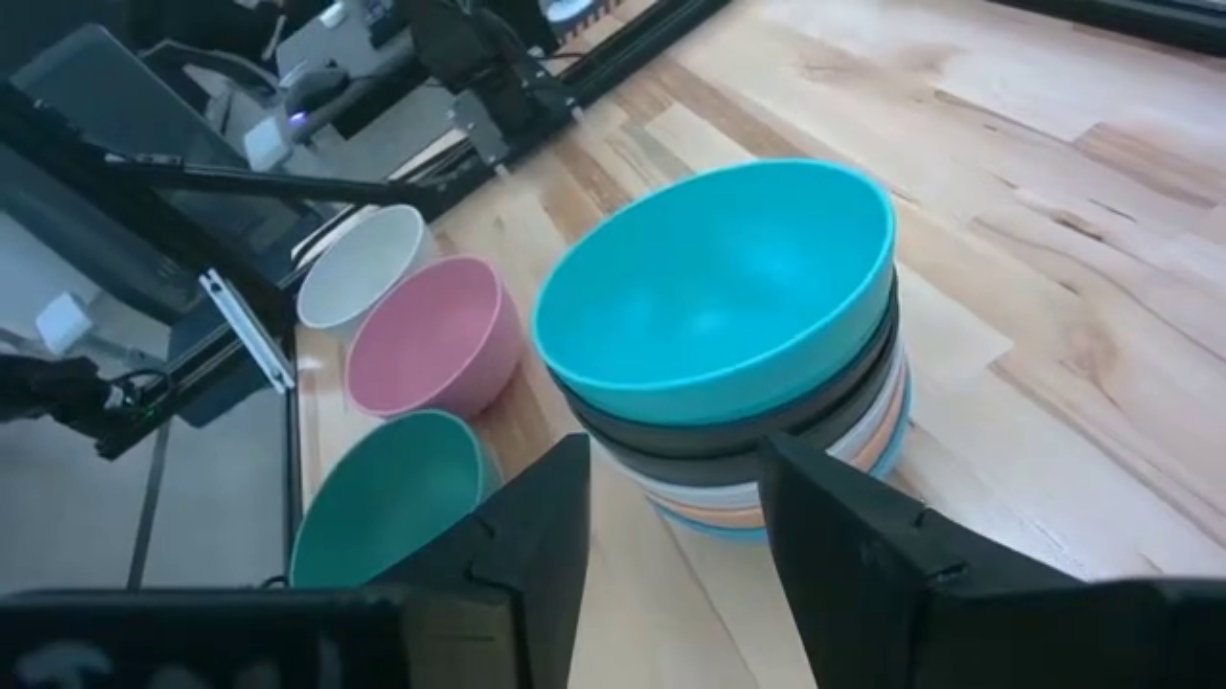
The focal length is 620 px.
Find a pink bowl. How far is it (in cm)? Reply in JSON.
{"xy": [435, 351], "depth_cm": 53.9}
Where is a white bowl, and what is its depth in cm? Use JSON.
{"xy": [385, 249], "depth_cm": 64.4}
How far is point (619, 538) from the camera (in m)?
0.385
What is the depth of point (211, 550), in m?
1.957
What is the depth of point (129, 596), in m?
0.035
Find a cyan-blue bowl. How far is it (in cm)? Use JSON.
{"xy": [713, 303], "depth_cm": 32.7}
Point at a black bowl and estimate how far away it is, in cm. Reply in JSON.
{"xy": [717, 439], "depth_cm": 21.9}
